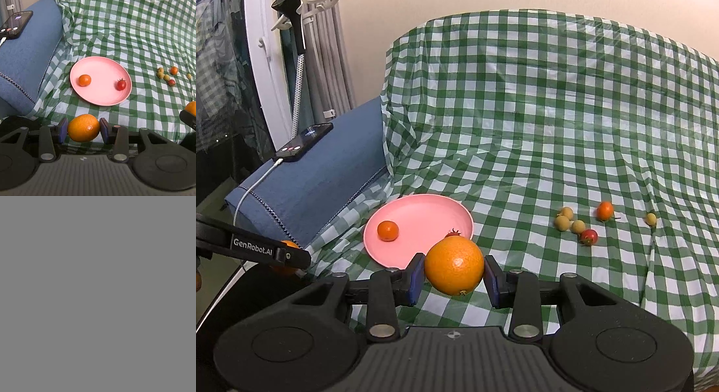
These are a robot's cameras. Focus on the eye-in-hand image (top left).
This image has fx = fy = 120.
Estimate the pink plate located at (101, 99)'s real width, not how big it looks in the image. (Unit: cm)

~19.7 centimeters

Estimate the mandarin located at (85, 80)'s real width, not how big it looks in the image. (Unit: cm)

~3.9 centimeters

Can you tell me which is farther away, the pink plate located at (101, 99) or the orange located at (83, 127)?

The pink plate

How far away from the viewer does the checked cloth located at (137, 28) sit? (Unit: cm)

~60.0 centimeters

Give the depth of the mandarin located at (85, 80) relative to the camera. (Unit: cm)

~36.1 centimeters

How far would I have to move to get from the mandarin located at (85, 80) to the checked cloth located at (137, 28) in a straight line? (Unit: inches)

~19.8 inches

